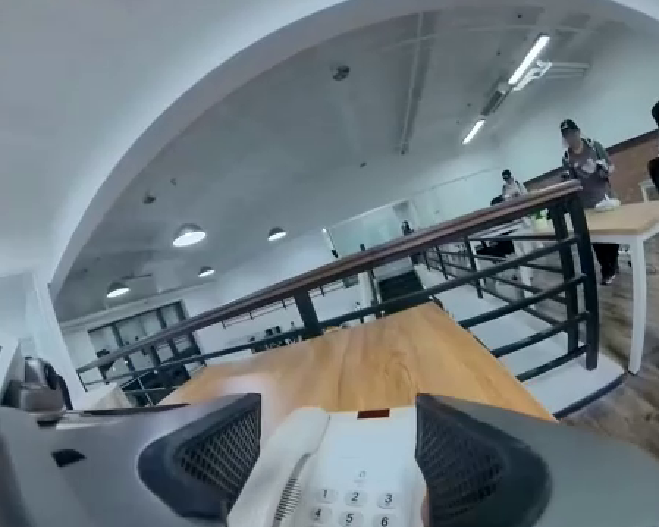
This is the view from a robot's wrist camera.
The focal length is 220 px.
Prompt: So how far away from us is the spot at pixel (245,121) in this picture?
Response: 291.6 cm

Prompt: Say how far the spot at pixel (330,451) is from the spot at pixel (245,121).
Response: 377.4 cm

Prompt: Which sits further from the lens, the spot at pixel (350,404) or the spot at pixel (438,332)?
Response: the spot at pixel (438,332)

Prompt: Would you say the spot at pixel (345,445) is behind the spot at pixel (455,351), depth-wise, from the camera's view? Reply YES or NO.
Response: NO

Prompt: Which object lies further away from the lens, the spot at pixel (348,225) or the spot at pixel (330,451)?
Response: the spot at pixel (348,225)

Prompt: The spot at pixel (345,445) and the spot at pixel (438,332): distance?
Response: 38.5 cm

